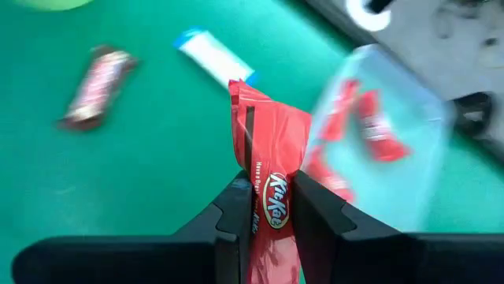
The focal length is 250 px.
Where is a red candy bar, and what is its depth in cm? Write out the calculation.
Position in the image: (389, 150)
Endpoints: (360, 97), (394, 160)
Apparent size = sqrt((394 - 360)**2 + (160 - 97)**2) = 72 px
True size ~ 8.8 cm
Depth = focal length * true size / apparent size = 250 * 8.8 / 72 = 30.6 cm
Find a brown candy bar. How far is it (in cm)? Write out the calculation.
Position in the image: (113, 63)
Endpoints: (82, 129), (118, 49)
Apparent size = sqrt((118 - 82)**2 + (129 - 49)**2) = 88 px
True size ~ 9.4 cm
Depth = focal length * true size / apparent size = 250 * 9.4 / 88 = 26.7 cm
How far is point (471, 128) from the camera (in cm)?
36.2
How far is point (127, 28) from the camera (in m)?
0.28
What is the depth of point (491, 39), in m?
0.45
